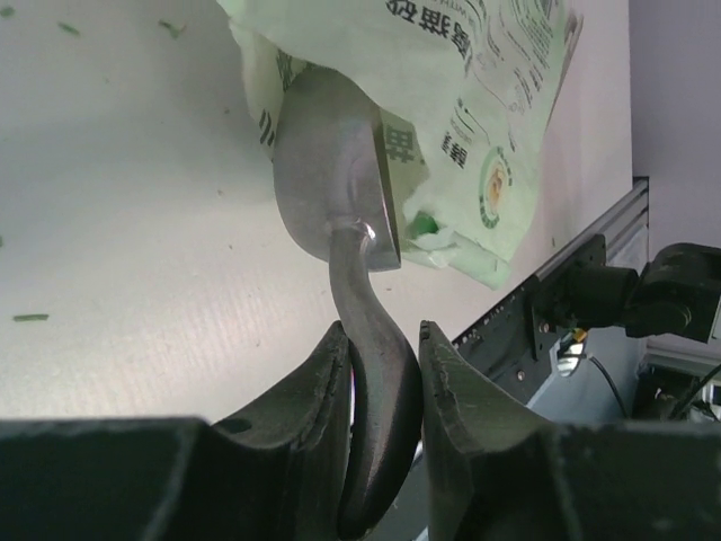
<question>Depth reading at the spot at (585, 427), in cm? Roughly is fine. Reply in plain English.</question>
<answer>Depth: 3 centimeters.</answer>
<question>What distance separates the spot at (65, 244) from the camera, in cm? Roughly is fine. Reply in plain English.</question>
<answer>Roughly 19 centimeters from the viewpoint.</answer>
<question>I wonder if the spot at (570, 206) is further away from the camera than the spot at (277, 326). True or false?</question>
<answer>true</answer>
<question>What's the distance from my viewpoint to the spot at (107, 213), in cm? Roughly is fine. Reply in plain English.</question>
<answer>Roughly 20 centimeters from the viewpoint.</answer>
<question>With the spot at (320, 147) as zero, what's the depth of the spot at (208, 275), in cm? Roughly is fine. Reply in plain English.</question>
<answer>It's 7 centimeters deeper.</answer>
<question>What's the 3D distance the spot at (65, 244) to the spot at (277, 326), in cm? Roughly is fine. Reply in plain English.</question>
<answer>About 11 centimeters, straight-line.</answer>
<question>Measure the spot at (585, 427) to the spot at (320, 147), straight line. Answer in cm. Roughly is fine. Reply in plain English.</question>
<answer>It comes to 14 centimeters.</answer>
